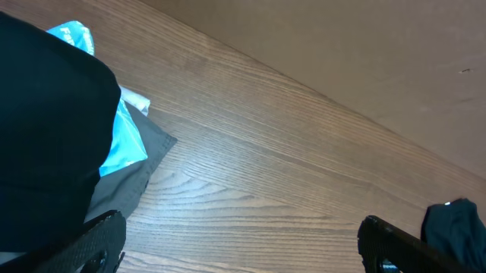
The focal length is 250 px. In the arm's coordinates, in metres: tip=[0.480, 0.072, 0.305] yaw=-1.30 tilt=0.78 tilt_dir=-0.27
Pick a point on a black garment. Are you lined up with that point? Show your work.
Black garment: pixel (59, 97)
Spot straight below the gripper: (149, 193)
Error right in the picture ≈ -0.100 m
Error up in the picture ≈ 0.092 m
Picture right, in the arm's axes = (cos(yaw), sin(yaw)) = (cos(-1.30), sin(-1.30)) = (0.267, -0.964)
Picture up, in the arm's axes = (-sin(yaw), cos(yaw)) = (0.964, 0.267)
Move = error right * picture right + error up * picture up = -0.100 * (0.267, -0.964) + 0.092 * (0.964, 0.267) = (0.062, 0.121) m
Goal = tip + move = (0.480, 0.072) + (0.062, 0.121) = (0.542, 0.193) m
Distance to move = sqrt(0.062^2 + 0.121^2) = 0.136 m
Lined up (within 0.02 m)? 0.136 >= 0.02, so no
